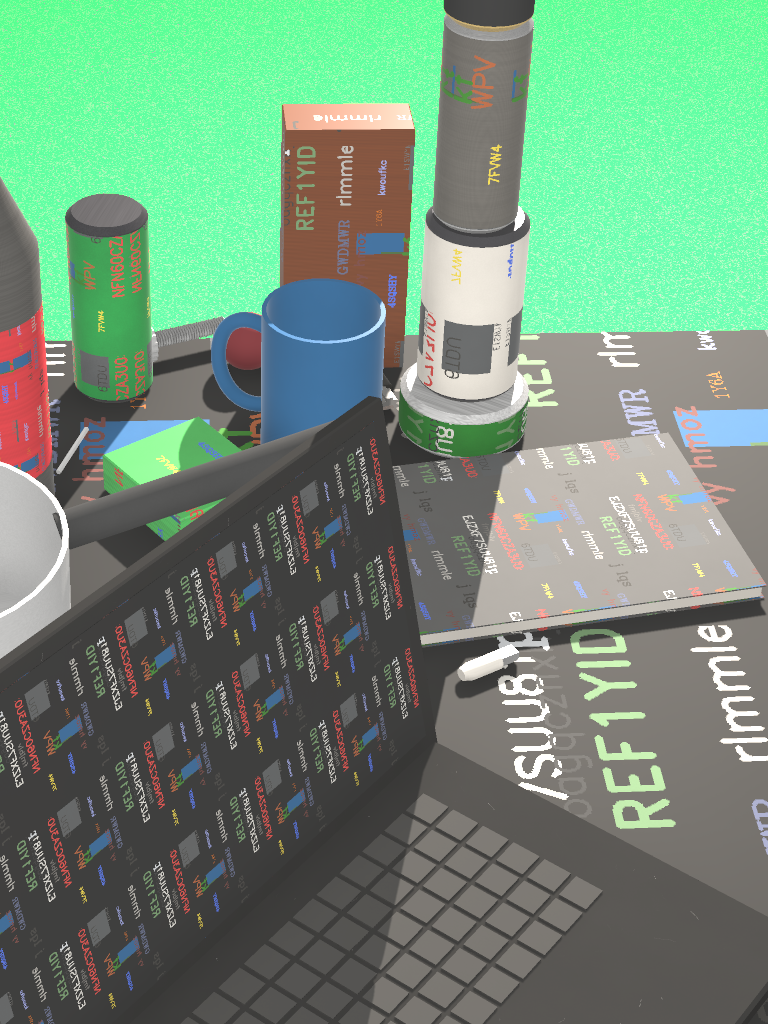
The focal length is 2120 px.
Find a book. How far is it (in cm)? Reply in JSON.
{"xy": [564, 539], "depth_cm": 130.5}
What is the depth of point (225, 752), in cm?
100.8
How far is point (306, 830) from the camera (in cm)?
107.3
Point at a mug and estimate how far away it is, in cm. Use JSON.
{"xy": [307, 366], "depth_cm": 130.8}
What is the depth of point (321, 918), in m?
1.046
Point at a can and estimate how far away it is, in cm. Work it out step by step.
Pixel: (461, 420)
Edges: (399, 407), (526, 418)
Span in pixels = sqrt((526 - 399)**2 + (418 - 407)**2) = 127 px
Real span ~ 8.4 cm
Depth = focal length * real span / span in pixels = 2120 * 8.4 / 127 = 140.2 cm
